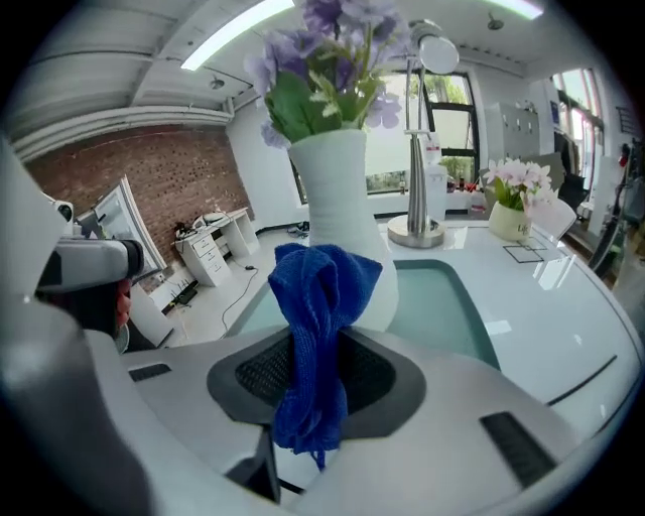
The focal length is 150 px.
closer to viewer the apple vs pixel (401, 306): not visible
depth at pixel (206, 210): 227.1 cm
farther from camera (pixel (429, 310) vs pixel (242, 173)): pixel (242, 173)
